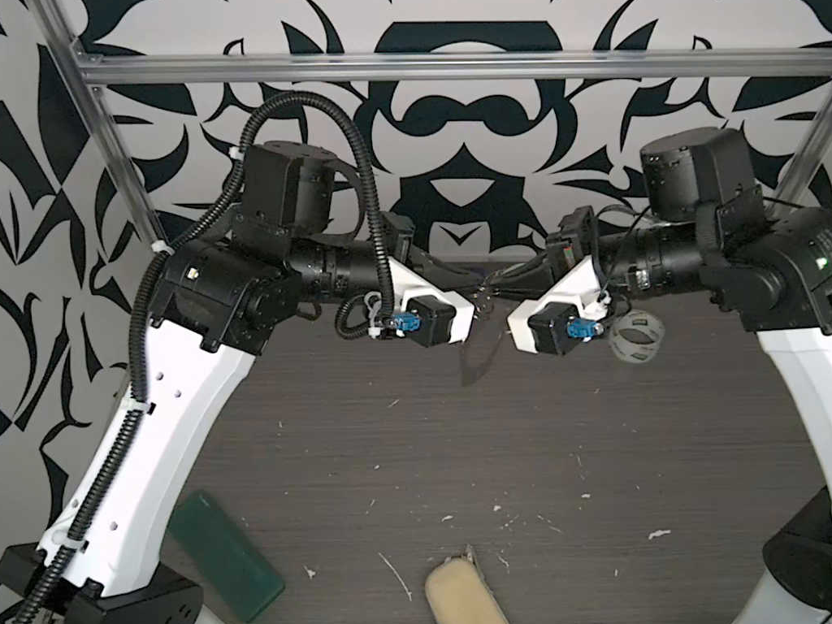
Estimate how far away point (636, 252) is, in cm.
48.3
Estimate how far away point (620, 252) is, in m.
0.490
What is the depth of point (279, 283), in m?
0.438
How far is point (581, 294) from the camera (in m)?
0.504
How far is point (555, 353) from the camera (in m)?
0.446
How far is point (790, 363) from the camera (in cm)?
42.6
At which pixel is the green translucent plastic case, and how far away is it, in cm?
(227, 555), 85.3 cm
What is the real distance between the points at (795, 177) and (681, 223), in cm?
80.5
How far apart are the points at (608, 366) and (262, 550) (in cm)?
63.9
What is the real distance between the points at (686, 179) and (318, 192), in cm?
26.9
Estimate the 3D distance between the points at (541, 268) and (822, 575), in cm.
32.1
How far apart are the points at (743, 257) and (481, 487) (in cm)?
61.0
